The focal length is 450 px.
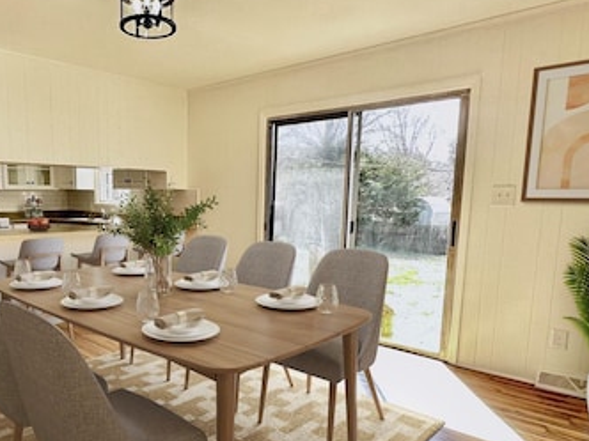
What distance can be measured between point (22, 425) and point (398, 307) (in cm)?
307

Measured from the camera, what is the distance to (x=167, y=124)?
494cm

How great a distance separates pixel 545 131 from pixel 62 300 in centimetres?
306

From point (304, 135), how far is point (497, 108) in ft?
5.22

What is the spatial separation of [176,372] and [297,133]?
98.7 inches

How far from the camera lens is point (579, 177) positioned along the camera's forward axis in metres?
3.16

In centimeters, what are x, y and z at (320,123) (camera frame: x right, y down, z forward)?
(17, -86, 430)

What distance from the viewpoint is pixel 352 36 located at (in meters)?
3.56

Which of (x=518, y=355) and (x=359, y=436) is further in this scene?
(x=518, y=355)

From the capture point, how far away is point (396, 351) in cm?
382

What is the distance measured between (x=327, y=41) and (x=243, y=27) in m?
0.71

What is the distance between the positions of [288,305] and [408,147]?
2.21m

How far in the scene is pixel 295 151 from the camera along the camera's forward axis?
14.6ft

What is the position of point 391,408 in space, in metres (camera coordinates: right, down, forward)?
(0.53, 1.12, 2.74)

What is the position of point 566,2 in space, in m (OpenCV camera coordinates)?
(1.52, -1.25, 3.14)

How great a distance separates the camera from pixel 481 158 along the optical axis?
349 centimetres

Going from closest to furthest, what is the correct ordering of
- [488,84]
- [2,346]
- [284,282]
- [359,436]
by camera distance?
[2,346], [359,436], [284,282], [488,84]

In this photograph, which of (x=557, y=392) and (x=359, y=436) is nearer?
(x=359, y=436)

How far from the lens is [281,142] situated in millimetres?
4541

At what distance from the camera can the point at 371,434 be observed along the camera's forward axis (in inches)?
95.0

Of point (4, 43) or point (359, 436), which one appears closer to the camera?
point (359, 436)

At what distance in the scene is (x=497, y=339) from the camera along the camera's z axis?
343 cm

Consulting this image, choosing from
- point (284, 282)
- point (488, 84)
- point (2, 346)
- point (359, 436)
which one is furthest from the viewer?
point (488, 84)
